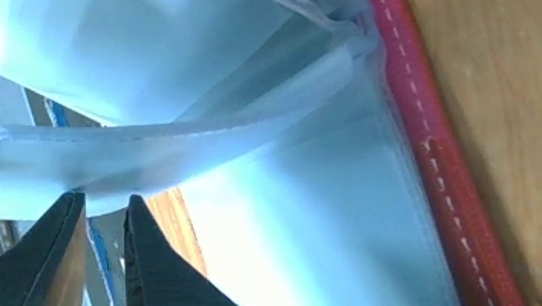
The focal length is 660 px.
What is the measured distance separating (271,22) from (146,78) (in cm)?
3.4

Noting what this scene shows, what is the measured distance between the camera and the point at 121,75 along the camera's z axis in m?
0.135

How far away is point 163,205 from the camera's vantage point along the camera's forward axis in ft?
0.740

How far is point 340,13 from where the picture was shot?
10.8cm

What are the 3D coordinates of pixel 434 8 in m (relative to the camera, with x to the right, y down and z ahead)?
(0.023, -0.022, 0.104)

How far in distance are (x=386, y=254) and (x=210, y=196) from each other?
2.76 inches

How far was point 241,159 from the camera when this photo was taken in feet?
0.516

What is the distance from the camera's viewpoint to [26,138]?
0.366ft

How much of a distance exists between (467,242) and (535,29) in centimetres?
3.3

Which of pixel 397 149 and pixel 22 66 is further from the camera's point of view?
pixel 22 66

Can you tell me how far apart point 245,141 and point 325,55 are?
2.7 centimetres

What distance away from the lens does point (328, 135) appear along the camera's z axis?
123 mm

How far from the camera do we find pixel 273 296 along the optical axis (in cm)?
16.6

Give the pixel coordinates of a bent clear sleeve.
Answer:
[158, 158]

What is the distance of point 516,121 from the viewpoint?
0.098m

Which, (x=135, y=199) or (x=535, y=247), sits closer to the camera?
(x=535, y=247)

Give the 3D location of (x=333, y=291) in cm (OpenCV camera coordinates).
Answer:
(1.2, 2.8, 14.0)
